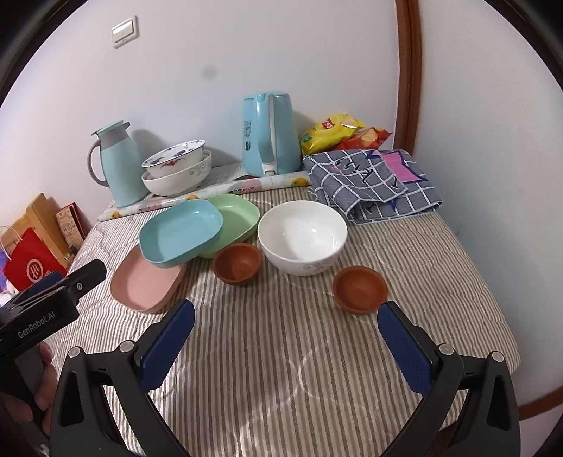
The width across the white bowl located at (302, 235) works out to 4.6 inches.
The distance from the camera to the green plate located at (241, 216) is 16.1 inches.
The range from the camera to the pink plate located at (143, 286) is 11.9 inches.
